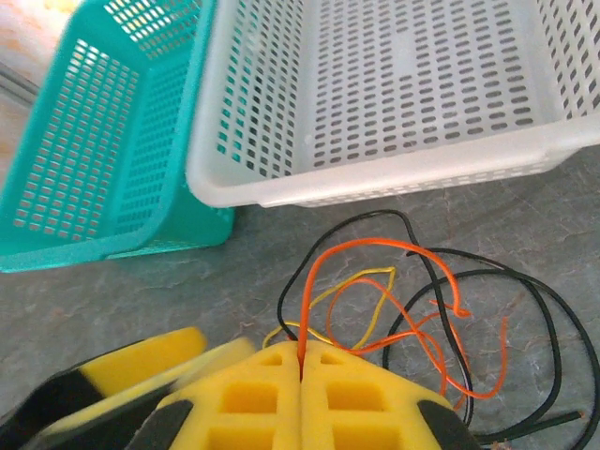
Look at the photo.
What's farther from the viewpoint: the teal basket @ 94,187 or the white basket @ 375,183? The teal basket.
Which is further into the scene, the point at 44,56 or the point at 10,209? The point at 44,56.
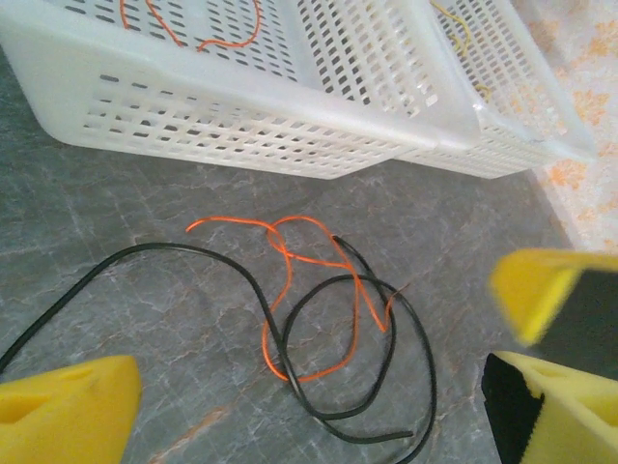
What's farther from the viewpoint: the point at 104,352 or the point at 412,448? The point at 412,448.
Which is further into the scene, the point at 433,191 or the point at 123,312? The point at 433,191.
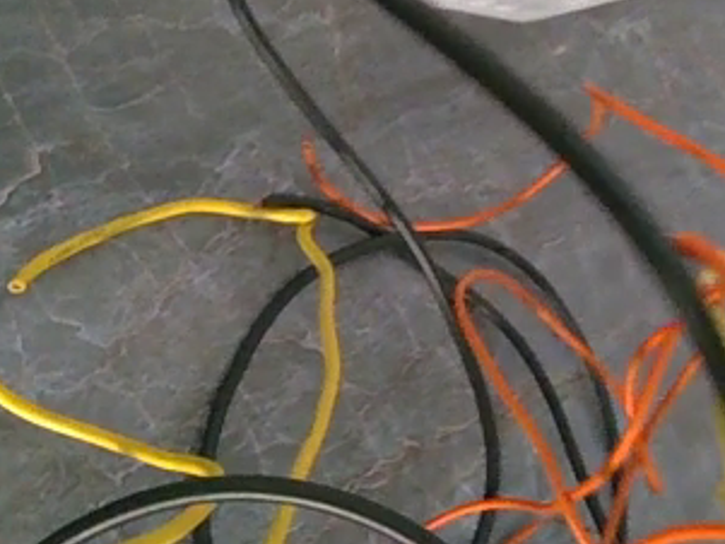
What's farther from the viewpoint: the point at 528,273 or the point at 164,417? The point at 528,273.
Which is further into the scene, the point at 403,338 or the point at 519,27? The point at 519,27.
